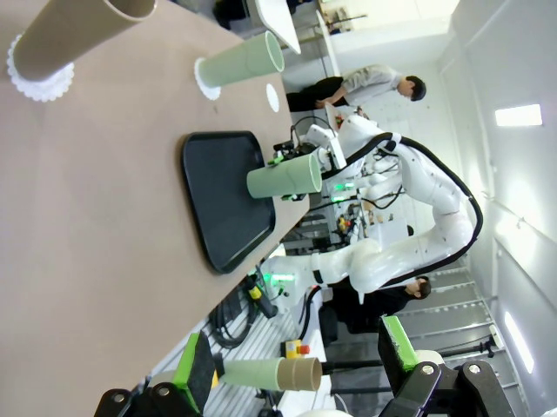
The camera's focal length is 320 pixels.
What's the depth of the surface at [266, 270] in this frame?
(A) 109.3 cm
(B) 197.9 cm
(A)
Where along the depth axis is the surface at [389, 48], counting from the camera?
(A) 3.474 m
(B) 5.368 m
(A)
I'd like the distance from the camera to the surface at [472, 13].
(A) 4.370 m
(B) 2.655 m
(B)
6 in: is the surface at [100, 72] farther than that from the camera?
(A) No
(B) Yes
(B)
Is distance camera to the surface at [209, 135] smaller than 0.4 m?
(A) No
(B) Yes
(A)
